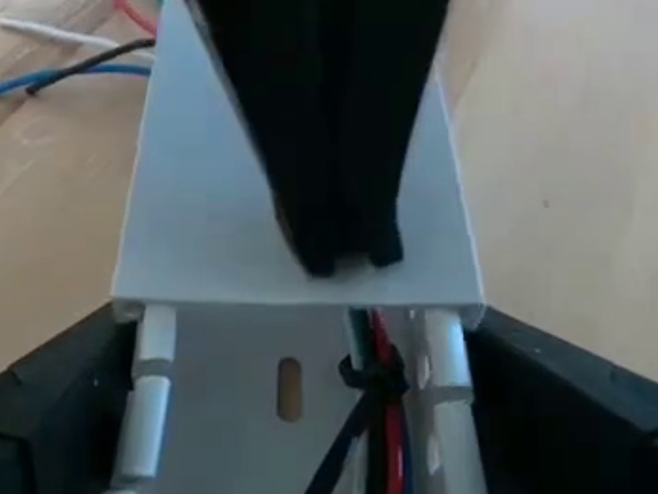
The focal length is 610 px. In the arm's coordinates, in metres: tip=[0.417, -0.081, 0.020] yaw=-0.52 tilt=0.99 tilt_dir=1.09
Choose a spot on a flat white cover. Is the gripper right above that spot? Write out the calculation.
Flat white cover: pixel (218, 199)
Where the gripper would land: (298, 321)
Gap right in the picture ≈ -0.012 m
Gap up in the picture ≈ 0.009 m
Picture right, in the arm's axes = (cos(yaw), sin(yaw)) = (cos(-0.52), sin(-0.52)) = (0.868, -0.497)
Picture up, in the arm's axes = (-sin(yaw), cos(yaw)) = (0.497, 0.868)
Move = gap right · picture right + gap up · picture up = -0.012 · (0.868, -0.497) + 0.009 · (0.497, 0.868) = (-0.006, 0.014) m
Goal = tip + move = (0.417, -0.081) + (-0.006, 0.014) = (0.411, -0.067) m
Distance to move = √((-0.006)² + 0.014²) = 0.015 m
Lined up (within 0.02 m)? 0.015 < 0.02, so yes
